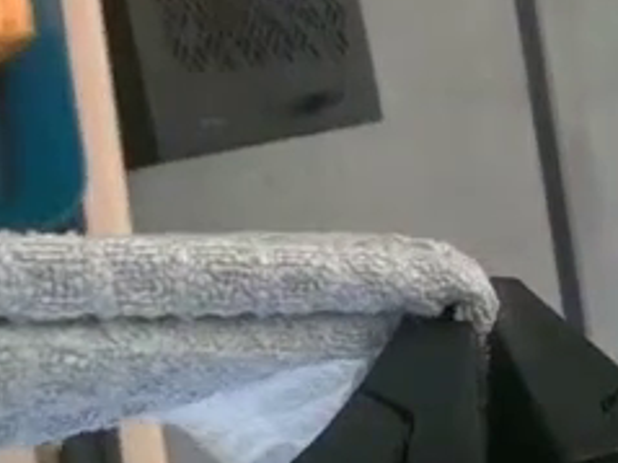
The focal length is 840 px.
Is the spot at (593,3) at a shallower depth than the spot at (391,71)?
No
Is the spot at (231,68) further back in the scene than the spot at (549,63)?
No
What's the camera's distance to the spot at (417,63)? No need to be exact. Reply in plain English.
The range from the camera to the spot at (417,63) is 5ft.
The spot at (293,340) closer than 0.2ft to the lens?
No
